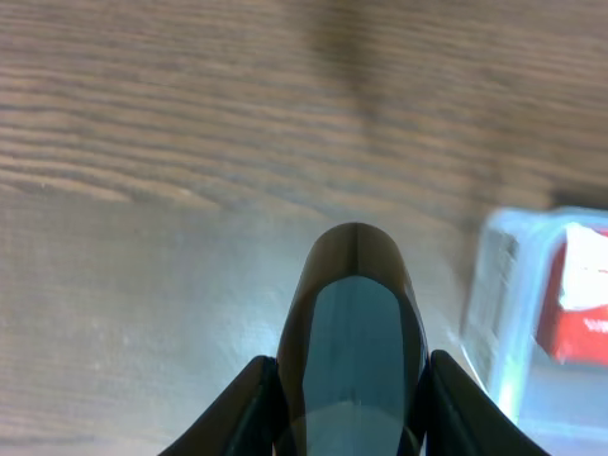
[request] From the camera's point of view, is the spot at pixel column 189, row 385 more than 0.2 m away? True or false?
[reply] true
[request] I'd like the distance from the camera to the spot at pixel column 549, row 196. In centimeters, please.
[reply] The spot at pixel column 549, row 196 sits about 26.5 cm away.
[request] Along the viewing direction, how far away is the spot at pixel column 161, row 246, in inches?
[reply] Maybe 11.5 in.
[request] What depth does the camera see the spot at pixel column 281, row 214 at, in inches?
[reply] Around 11.1 in.
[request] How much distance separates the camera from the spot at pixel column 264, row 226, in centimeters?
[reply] About 28.5 cm from the camera.
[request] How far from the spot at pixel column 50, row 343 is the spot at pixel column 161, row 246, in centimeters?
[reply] Around 11.2 cm, point to point.
